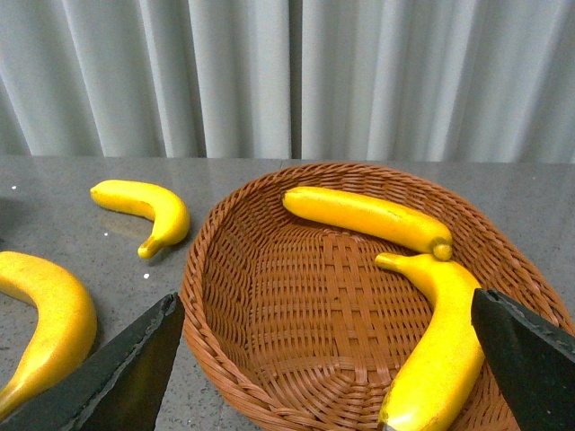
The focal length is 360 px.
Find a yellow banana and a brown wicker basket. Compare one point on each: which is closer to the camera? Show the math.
Yellow banana: pixel (388, 220), depth ~ 35.7 cm
Brown wicker basket: pixel (302, 332), depth ~ 27.9 cm
Depths: 27.9 < 35.7
Answer: brown wicker basket
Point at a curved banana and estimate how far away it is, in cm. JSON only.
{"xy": [65, 334], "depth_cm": 24.8}
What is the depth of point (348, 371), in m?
0.250
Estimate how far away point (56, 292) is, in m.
0.286
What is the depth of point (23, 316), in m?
0.308
